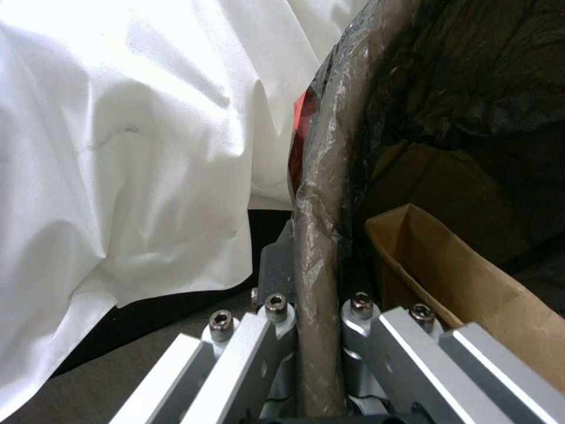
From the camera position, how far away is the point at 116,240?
208mm

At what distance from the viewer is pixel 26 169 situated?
0.517 ft

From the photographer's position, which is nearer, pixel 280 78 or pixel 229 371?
pixel 229 371

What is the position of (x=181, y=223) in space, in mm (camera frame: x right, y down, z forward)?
(-77, 6, 220)

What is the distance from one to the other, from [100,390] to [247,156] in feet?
0.97

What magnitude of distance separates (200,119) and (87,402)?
1.012 ft

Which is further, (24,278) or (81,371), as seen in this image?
(81,371)

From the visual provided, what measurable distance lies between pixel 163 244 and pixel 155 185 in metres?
0.04

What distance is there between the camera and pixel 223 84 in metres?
0.21

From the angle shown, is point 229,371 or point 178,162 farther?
point 178,162

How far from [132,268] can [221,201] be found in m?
0.08

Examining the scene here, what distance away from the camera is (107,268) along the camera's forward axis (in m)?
0.21

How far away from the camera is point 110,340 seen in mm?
337

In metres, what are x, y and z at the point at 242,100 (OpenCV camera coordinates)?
(-0.029, -0.061, 0.209)

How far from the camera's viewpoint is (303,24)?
0.824 feet

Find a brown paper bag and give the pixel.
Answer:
(471, 294)

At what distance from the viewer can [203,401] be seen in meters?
0.07

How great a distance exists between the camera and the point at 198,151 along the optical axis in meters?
0.20
